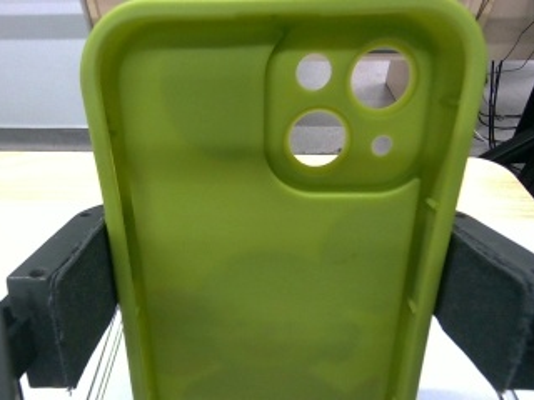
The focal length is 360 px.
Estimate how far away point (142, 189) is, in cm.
8.1
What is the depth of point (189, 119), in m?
0.08
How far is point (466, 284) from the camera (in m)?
0.07
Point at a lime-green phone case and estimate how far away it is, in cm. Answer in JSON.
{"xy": [277, 254], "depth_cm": 8.4}
